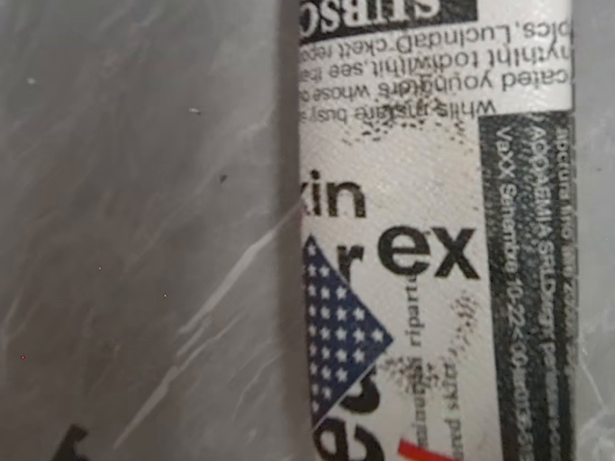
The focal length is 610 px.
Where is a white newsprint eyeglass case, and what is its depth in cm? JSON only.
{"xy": [437, 141], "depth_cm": 11.7}
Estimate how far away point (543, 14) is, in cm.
11.3
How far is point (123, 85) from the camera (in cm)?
17.2
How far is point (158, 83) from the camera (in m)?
0.169
